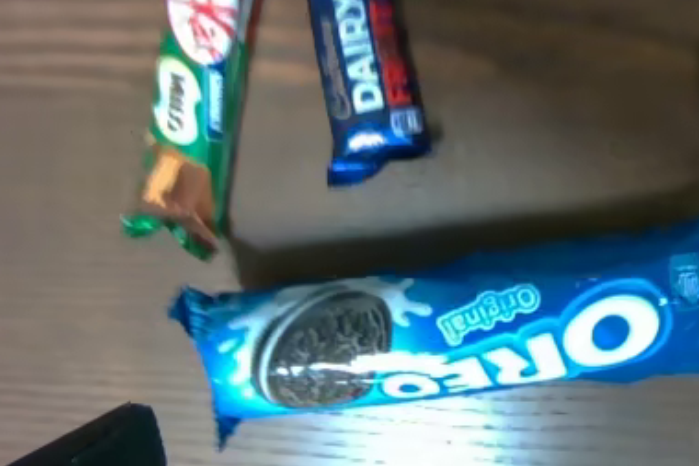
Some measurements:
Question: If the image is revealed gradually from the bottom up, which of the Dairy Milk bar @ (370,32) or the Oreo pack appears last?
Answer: the Dairy Milk bar

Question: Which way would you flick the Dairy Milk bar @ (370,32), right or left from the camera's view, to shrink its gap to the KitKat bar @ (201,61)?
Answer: left

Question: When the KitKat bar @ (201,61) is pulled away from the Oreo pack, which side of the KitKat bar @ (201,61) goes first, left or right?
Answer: left

